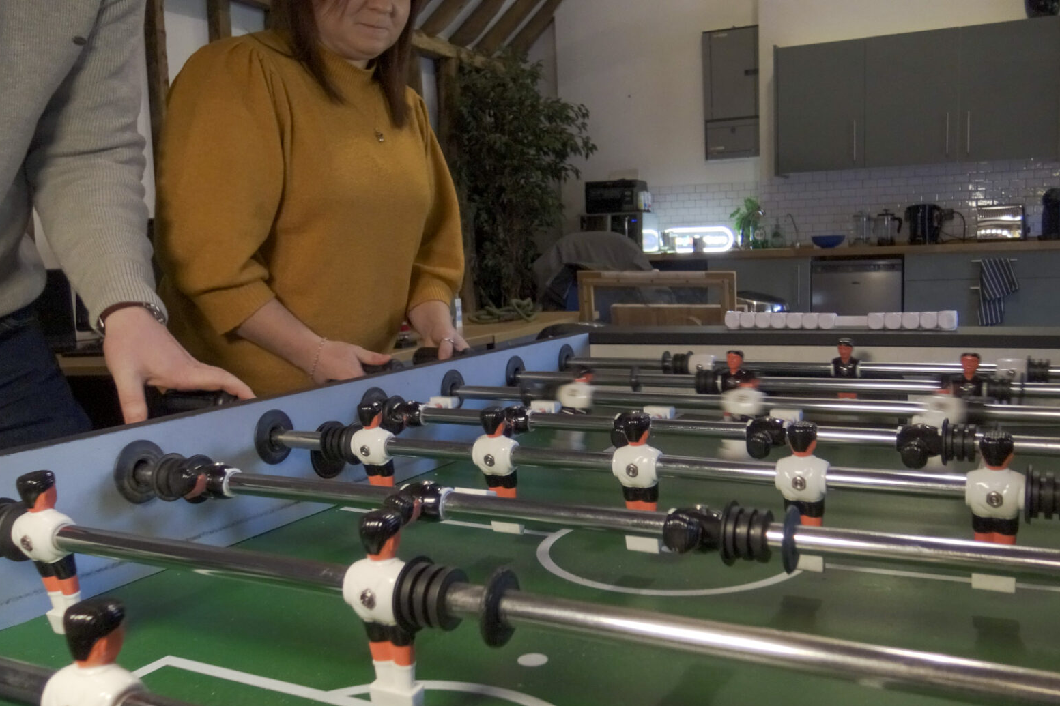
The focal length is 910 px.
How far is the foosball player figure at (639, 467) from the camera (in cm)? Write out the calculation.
Edges: (639, 411), (633, 509)
True span: about 9.5 cm
Span in the image = sqrt((639 - 633)^2 + (509 - 411)^2) = 98 px
Distance from the camera = focal length * true span / span in the image = 910 * 9.5 / 98 = 88.2 cm
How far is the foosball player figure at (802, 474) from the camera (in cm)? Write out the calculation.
Edges: (813, 423), (802, 523)
True span: about 8.9 cm
Span in the image = sqrt((813 - 802)^2 + (523 - 423)^2) = 101 px
Distance from the camera = focal length * true span / span in the image = 910 * 8.9 / 101 = 80.2 cm
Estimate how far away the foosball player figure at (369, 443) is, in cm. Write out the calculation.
Edges: (373, 401), (372, 485)
True span: about 9.4 cm
Span in the image = sqrt((373 - 372)^2 + (485 - 401)^2) = 84 px
Distance from the camera = focal length * true span / span in the image = 910 * 9.4 / 84 = 101.8 cm
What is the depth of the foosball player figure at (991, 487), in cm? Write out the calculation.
Edges: (999, 431), (993, 543)
True span: about 9.0 cm
Span in the image = sqrt((999 - 993)^2 + (543 - 431)^2) = 112 px
Distance from the camera = focal length * true span / span in the image = 910 * 9.0 / 112 = 73.1 cm
